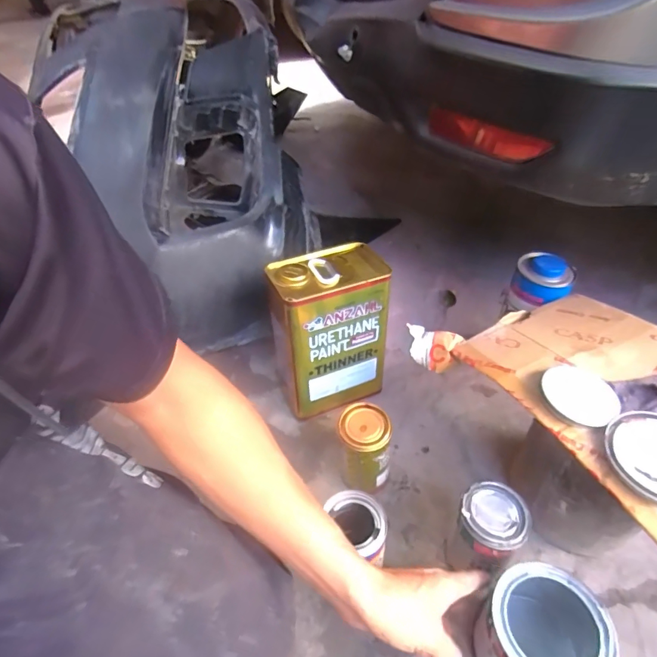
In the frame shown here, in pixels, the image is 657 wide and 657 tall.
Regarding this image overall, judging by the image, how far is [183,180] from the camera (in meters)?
0.837

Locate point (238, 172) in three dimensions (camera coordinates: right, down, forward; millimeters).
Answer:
(-309, -533, 1485)

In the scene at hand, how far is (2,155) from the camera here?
192mm

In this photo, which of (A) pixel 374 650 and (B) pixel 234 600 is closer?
(B) pixel 234 600

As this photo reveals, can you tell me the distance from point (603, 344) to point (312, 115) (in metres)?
1.438

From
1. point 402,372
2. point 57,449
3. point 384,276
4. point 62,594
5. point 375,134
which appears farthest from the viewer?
point 375,134

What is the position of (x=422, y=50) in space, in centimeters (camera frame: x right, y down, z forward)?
(12.0, -35.5, 55.5)

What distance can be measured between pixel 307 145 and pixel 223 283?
0.916 metres

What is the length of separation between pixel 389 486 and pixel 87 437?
1.334 ft

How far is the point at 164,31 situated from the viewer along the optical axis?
0.816 meters

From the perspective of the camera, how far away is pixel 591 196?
53.0 centimetres

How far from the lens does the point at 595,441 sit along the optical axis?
0.435 m

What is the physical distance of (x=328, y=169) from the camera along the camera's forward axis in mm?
1413

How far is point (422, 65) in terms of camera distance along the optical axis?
54.2 centimetres

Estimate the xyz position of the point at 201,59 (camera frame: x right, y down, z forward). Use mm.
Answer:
(-251, -529, 857)

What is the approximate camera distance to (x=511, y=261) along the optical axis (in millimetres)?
960

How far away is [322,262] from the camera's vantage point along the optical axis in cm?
64.4

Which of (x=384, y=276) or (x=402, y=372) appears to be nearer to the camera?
(x=384, y=276)

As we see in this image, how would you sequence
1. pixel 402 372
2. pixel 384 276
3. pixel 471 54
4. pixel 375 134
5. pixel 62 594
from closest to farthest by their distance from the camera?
pixel 62 594 < pixel 471 54 < pixel 384 276 < pixel 402 372 < pixel 375 134

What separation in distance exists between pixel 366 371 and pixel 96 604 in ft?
1.530

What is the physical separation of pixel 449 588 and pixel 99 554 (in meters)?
0.310

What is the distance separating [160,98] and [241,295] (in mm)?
376

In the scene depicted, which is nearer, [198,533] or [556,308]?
[198,533]
